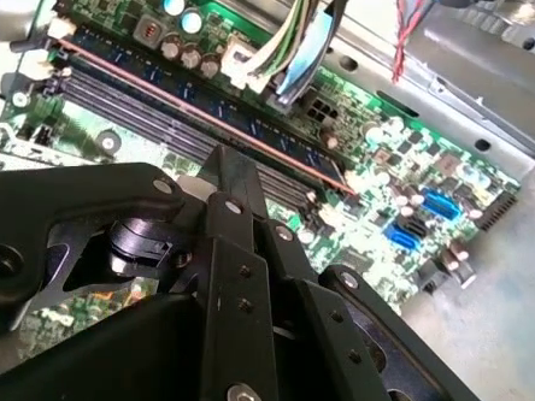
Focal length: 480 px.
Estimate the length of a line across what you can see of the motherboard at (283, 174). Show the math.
Physical size ≈ 24.0 cm
Opposite edges: (39, 51), (473, 270)
Size in pixels = √((473 − 39)² + (270 − 51)²) = 486 px
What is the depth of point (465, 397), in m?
0.091
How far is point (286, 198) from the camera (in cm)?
23.8
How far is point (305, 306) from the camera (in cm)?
9.2
